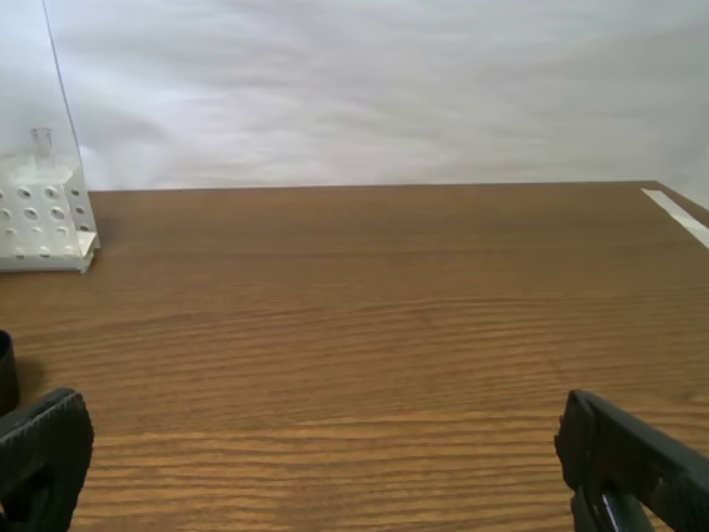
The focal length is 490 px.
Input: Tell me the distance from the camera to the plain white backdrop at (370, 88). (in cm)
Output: Approx. 58.0 cm
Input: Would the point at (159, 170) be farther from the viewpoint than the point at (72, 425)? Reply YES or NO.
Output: YES
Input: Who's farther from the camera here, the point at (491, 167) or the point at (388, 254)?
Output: The point at (491, 167)
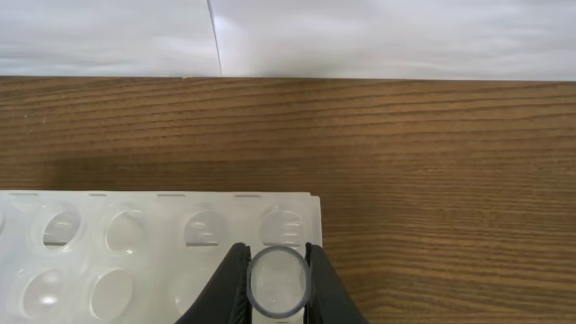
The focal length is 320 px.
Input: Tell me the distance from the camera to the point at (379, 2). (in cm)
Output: Approx. 21.8 cm
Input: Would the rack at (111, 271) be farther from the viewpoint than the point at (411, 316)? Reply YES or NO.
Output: NO
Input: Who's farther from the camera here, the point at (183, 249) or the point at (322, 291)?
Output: The point at (183, 249)
